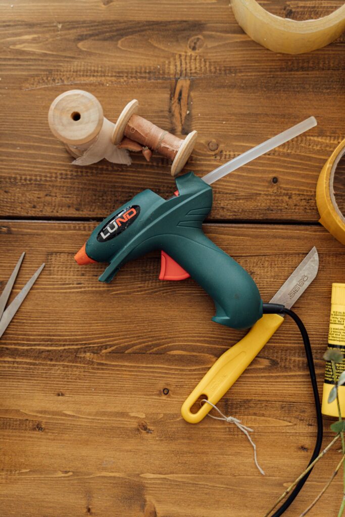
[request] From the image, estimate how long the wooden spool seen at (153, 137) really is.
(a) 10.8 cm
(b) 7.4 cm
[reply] (b) 7.4 cm
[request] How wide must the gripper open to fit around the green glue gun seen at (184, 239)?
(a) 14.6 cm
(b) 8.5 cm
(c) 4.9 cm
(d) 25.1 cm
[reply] (a) 14.6 cm
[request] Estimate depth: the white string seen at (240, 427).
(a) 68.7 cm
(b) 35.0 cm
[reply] (a) 68.7 cm
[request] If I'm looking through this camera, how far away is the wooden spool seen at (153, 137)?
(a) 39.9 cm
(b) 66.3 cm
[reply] (b) 66.3 cm
